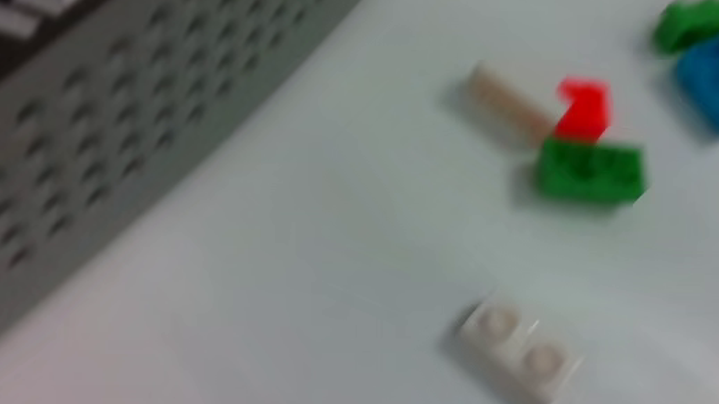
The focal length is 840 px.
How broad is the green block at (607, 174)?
Maybe 1.8 centimeters.
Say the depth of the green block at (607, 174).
Maybe 26.1 centimeters.
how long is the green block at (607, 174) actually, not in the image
Best guess, 3.3 centimeters.
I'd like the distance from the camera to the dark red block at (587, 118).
About 26.9 centimeters.
